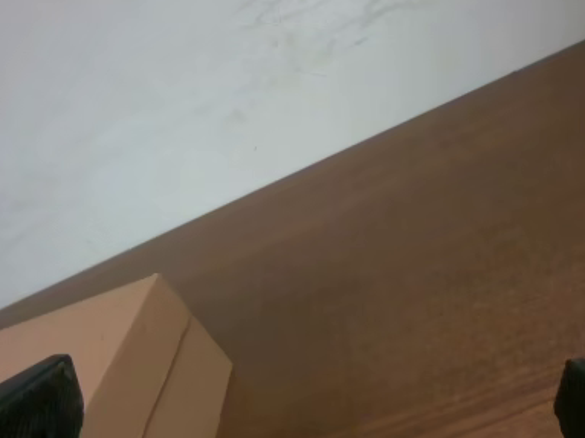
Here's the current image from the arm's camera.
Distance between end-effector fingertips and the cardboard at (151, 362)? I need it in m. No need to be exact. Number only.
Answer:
0.23
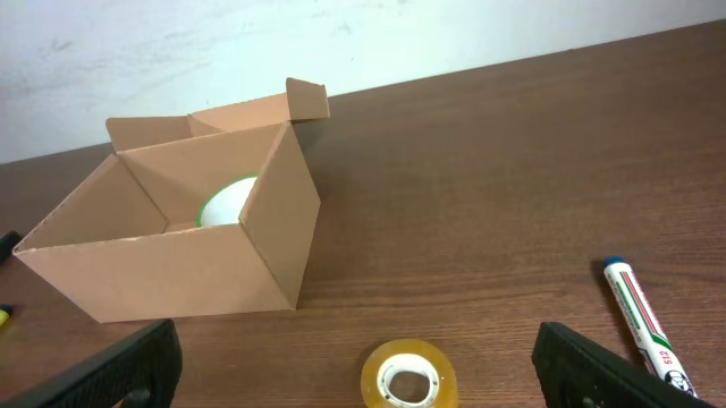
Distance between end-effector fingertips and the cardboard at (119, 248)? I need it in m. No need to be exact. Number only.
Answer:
0.23
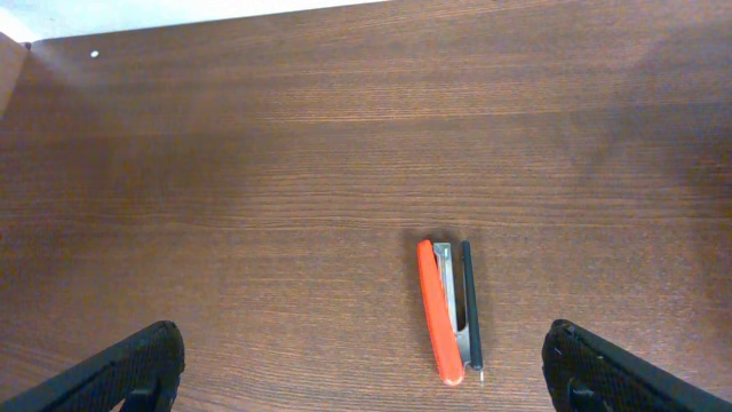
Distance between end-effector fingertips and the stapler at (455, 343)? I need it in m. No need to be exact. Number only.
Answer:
0.19
